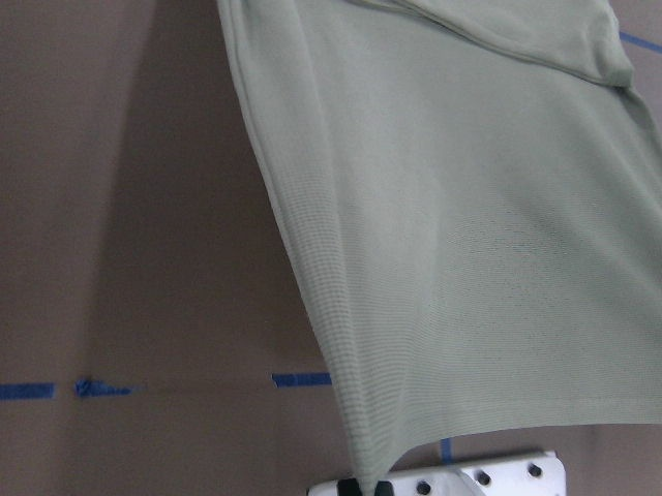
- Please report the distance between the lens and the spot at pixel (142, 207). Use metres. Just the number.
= 0.31
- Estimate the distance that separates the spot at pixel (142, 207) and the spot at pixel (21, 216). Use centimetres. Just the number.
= 7
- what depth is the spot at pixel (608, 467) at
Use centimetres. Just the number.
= 42
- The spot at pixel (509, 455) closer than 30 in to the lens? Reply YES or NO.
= YES
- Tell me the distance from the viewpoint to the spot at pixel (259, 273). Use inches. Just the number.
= 13
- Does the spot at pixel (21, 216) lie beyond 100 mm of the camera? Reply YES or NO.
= YES
